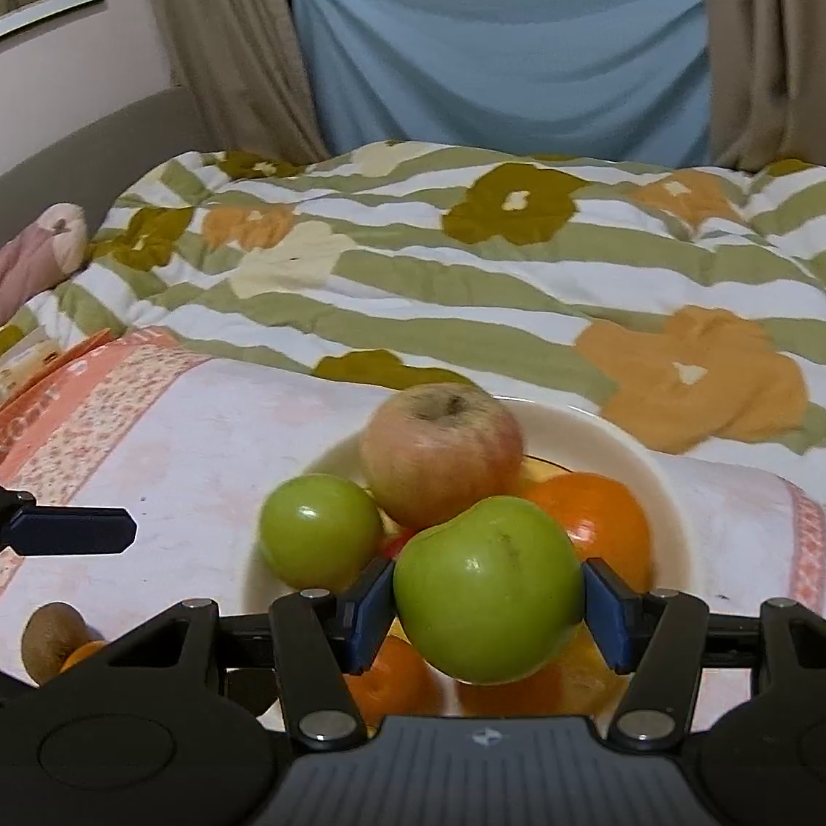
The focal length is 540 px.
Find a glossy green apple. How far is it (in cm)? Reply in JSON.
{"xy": [491, 594], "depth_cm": 11.6}
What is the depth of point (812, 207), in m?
0.754
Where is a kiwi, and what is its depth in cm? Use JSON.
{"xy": [55, 634], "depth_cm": 18.9}
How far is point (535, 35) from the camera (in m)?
1.083
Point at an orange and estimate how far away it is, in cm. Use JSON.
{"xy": [604, 519], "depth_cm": 19.5}
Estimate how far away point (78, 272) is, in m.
0.900
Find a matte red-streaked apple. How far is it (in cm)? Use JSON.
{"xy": [438, 447], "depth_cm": 21.7}
